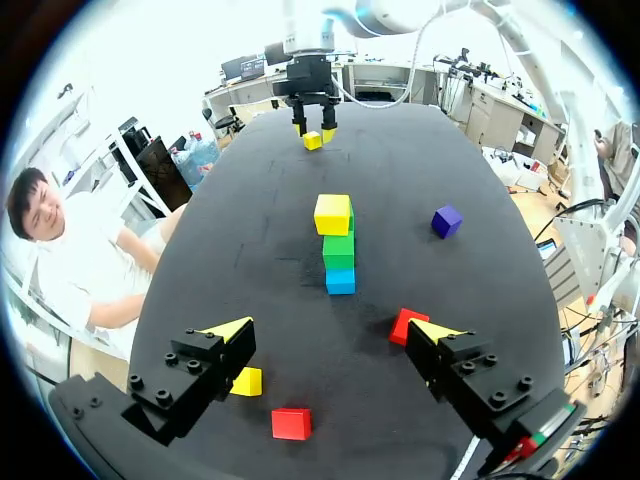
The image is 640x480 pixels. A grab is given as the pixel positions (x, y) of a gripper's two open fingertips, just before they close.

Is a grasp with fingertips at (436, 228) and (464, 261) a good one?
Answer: No

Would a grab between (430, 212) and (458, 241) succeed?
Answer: Yes

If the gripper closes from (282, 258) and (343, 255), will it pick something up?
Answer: No

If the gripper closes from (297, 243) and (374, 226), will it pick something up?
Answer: Yes

